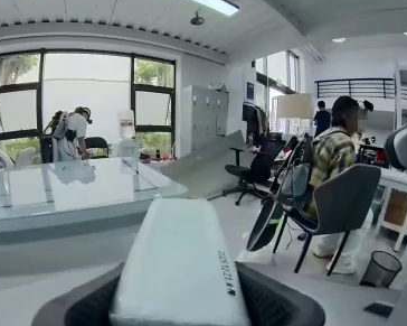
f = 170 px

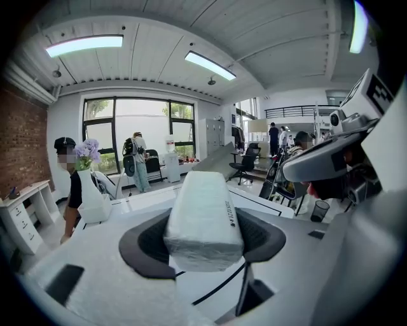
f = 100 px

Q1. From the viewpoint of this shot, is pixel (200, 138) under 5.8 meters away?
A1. Yes.

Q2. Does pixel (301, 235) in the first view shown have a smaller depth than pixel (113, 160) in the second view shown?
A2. Yes.

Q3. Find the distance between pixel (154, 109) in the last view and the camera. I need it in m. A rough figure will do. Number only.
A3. 2.6

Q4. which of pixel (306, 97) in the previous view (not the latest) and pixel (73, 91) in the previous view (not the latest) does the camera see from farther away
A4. pixel (306, 97) in the previous view (not the latest)

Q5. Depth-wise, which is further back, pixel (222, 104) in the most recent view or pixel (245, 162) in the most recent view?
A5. pixel (222, 104) in the most recent view

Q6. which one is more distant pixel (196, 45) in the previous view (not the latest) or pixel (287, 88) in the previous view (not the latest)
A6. pixel (287, 88) in the previous view (not the latest)

